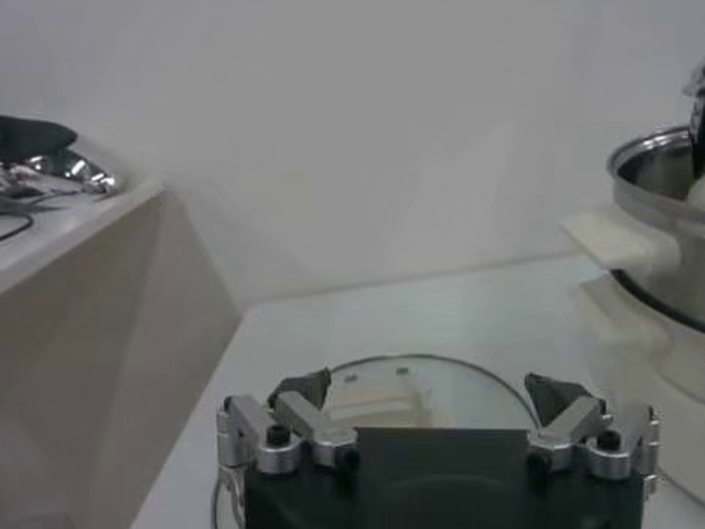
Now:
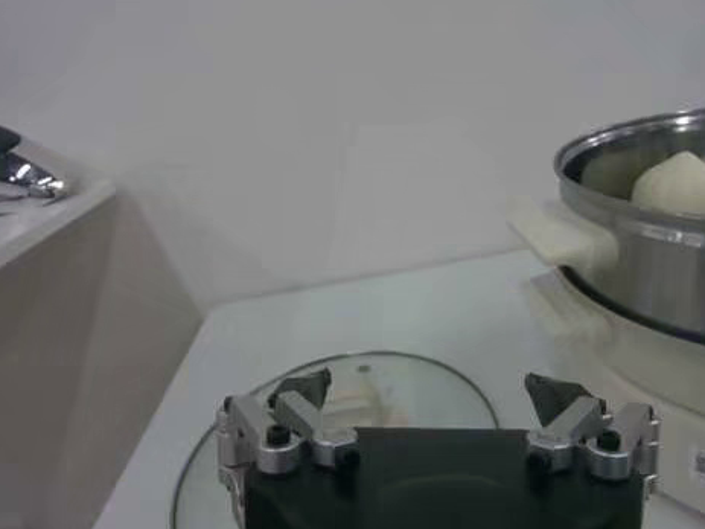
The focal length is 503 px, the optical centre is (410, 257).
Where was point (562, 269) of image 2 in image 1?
[615, 273]
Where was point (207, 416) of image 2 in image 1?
hidden
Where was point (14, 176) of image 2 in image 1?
[69, 171]
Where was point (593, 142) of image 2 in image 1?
[648, 145]
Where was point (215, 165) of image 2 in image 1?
[259, 165]
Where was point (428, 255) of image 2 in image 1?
[466, 260]
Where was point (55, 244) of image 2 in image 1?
[104, 239]
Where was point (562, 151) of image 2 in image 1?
[616, 153]
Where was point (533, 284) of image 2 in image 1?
[584, 288]
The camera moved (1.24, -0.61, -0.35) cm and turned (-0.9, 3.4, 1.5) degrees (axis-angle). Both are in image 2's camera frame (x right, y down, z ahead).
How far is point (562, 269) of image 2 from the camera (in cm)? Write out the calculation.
Same point in image 1: (615, 273)
Lens distortion: small
With the camera's turn undone = (615, 273) rotated by (0.9, -3.4, -1.5) degrees = (581, 260)
Disparity in x = 581 - 562 = 19 px
Pixels from centre = 581 - 410 = 171 px
Depth = (focal length * move right - pixels from centre * move ahead) / disparity = (503 * 1.24 - 171 * (-0.35)) / 19 = (623.72 - (-59.85)) / 19 = 683.57 / 19 = 36.0 cm
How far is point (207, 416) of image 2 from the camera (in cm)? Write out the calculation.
Same point in image 1: hidden, so can't triangulate
Depth ≈ 51.2 cm
